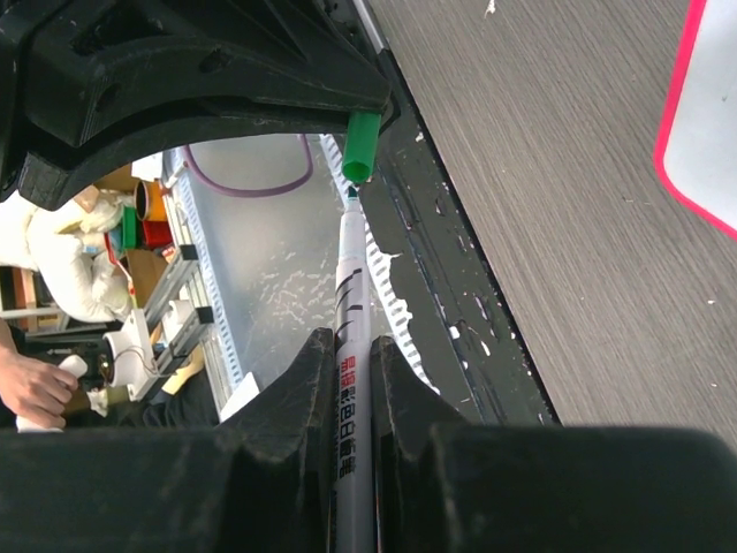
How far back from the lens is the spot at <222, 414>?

80.4 cm

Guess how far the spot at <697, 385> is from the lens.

30.1 cm

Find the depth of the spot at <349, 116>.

18.4 cm

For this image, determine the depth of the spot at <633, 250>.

32.3 cm

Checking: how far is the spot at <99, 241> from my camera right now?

293.6 cm

